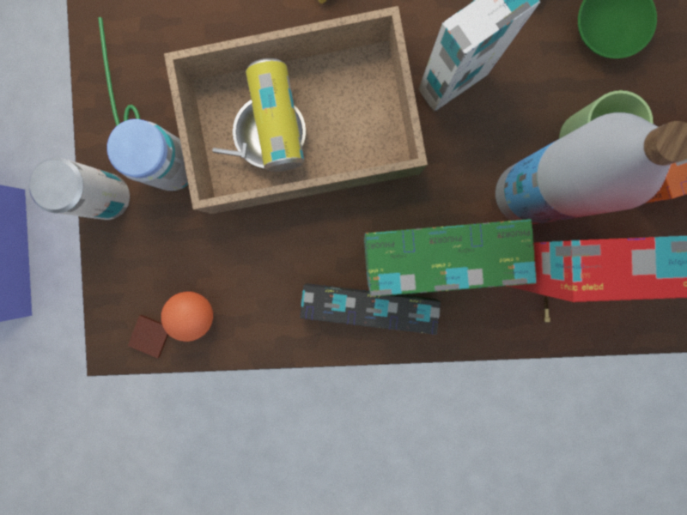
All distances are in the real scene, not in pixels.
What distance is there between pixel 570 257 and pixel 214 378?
55.58 inches

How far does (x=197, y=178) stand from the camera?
60.7 cm

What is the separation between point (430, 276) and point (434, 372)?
118.2 centimetres

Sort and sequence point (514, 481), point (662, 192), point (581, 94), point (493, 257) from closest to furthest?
point (493, 257), point (662, 192), point (581, 94), point (514, 481)

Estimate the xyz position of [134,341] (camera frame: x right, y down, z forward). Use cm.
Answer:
(-29.8, 11.9, 67.3)

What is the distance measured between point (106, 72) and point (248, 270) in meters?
0.35

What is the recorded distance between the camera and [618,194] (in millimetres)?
407

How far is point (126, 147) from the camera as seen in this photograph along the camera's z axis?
0.56 m

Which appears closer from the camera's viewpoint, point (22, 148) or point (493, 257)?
point (493, 257)

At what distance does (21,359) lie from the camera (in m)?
1.61

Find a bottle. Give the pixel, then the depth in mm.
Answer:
[592,170], 408 mm

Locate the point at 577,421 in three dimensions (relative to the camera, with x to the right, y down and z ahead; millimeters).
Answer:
(768, 537, 1552)

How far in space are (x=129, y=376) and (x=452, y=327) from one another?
1.32 metres

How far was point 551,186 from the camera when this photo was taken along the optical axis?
47.4 centimetres

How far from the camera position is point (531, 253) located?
0.46 metres

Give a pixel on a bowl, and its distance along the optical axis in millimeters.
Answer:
(617, 26), 647 millimeters

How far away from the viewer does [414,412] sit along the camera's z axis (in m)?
1.57

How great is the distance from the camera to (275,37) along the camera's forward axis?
1.945 ft

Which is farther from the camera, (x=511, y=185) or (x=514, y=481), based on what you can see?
(x=514, y=481)

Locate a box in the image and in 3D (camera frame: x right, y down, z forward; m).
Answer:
(471,46), at (0.127, -0.208, 0.467)

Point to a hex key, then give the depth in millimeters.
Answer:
(233, 152), 639 millimeters
